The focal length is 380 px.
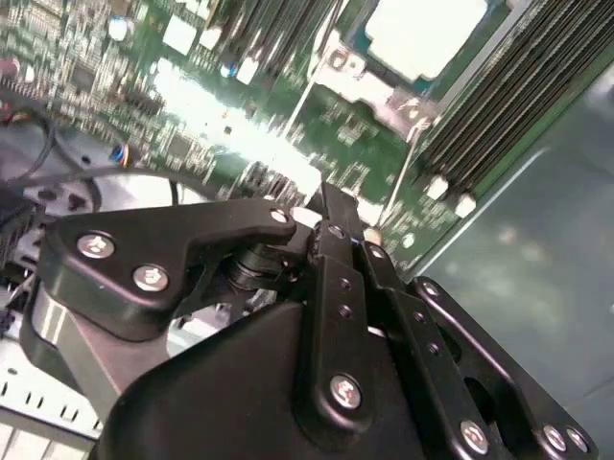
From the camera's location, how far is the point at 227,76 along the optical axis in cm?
19.7

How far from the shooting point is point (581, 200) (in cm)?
21.4

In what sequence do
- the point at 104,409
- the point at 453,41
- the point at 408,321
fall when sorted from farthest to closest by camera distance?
the point at 453,41 > the point at 408,321 > the point at 104,409

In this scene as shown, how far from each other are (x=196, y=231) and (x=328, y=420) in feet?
0.17

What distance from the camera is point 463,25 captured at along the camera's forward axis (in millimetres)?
174

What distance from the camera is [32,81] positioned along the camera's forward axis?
201 mm

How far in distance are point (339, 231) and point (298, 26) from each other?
0.11 meters

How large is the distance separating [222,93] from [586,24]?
0.18 m

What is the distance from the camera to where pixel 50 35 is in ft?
0.62

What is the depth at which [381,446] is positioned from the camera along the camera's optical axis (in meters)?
0.07

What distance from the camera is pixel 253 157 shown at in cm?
21.9

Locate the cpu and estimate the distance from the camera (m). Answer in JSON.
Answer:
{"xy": [422, 33], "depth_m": 0.177}

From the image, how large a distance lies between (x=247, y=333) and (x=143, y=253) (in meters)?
0.03

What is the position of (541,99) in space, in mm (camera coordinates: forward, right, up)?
(195, 122, 66)

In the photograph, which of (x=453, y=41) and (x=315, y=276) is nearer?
(x=315, y=276)

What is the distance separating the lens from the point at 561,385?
0.979 ft

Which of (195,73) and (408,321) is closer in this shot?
(408,321)

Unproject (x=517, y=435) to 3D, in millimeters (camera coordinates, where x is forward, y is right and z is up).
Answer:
(86, 49, -48)
